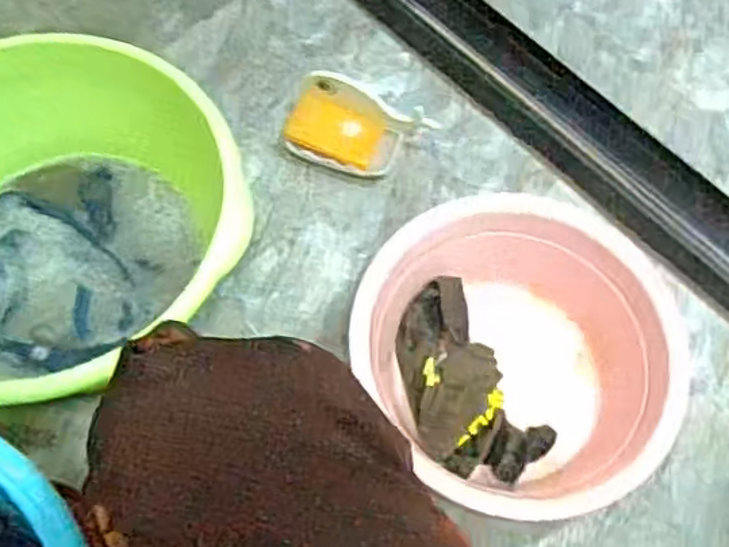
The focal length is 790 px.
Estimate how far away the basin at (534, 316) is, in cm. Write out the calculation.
Edges: (347, 352), (690, 355)
Actual size ~ 34.1 cm
Apparent size = sqrt((690 - 347)**2 + (355 - 352)**2) = 343 px
Distance from the camera = focal length * actual size / apparent size = 790 * 34.1 / 343 = 78.5 cm
